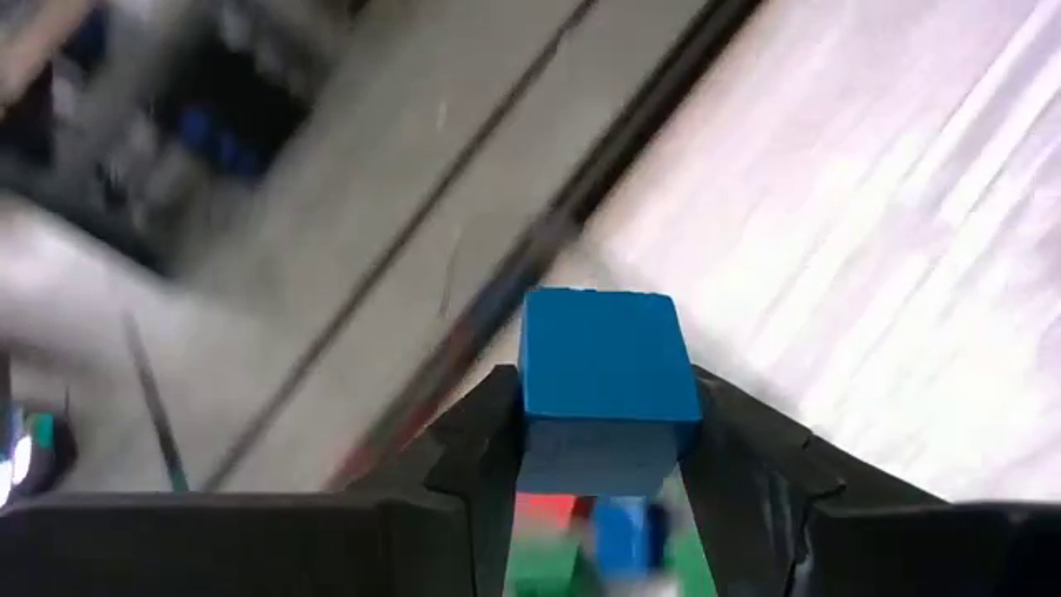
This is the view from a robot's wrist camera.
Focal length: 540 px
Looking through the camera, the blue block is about 90 millimeters away.
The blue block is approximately 30 millimeters in width.
